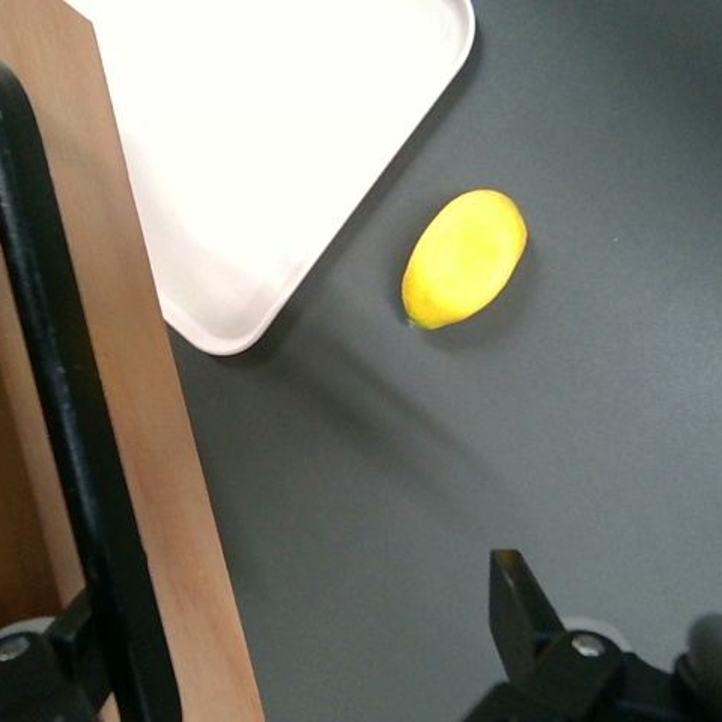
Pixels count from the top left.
> Would the hand remain short of the lemon @ x=464, y=259 following a 32 cm forward move along its axis?
no
> Give me the side offset to the lemon @ x=464, y=259, measured from the fingertips. Round it.
7 cm right
> Gripper-to-handle @ x=57, y=376 alignment offset, please. Round it.
4 cm left, 6 cm up
> distance from camera to the handle @ x=57, y=376? Round it.
11 cm
> In the wrist cam view, is the lemon @ x=464, y=259 up or down from where the gripper points, and by how much? Round it.
9 cm up
